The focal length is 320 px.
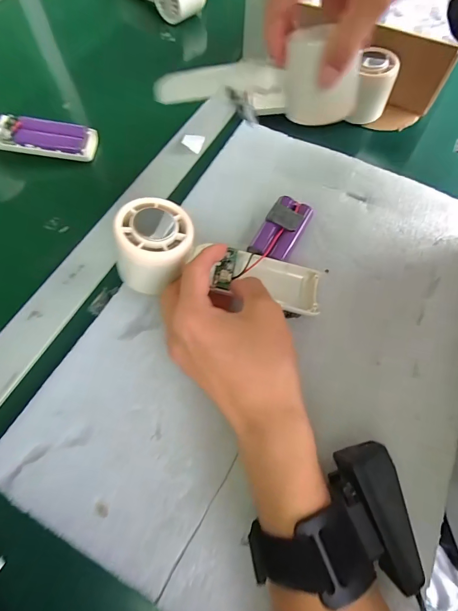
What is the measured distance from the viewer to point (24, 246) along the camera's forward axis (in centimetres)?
41.5

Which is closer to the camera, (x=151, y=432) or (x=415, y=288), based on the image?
(x=151, y=432)

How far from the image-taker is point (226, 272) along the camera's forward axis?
0.25 meters

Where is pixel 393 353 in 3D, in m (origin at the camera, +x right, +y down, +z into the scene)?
(0.129, 0.037, 0.254)

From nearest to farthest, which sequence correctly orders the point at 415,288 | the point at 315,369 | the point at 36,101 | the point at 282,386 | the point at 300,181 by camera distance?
the point at 282,386 → the point at 315,369 → the point at 415,288 → the point at 300,181 → the point at 36,101

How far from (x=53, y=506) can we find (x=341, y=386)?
0.685ft

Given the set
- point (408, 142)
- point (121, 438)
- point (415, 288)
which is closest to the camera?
point (121, 438)

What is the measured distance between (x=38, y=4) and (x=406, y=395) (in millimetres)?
780

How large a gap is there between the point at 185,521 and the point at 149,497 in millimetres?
27

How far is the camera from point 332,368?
24.9cm

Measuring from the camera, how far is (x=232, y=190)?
0.33 metres

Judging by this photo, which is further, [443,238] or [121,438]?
[443,238]

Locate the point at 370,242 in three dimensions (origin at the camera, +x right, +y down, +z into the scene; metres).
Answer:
(0.132, -0.059, 0.304)

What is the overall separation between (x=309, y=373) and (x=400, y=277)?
12.5 cm

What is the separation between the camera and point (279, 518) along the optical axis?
0.16 meters

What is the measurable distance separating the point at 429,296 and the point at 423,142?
223mm

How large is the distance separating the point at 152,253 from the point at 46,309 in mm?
119

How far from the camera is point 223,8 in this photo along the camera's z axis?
2.908 ft

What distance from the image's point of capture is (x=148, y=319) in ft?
0.86

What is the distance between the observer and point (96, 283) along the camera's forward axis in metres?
0.28

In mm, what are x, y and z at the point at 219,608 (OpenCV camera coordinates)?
(-5, 171, 184)

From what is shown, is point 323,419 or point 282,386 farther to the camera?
point 323,419

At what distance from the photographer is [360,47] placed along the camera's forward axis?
0.699ft
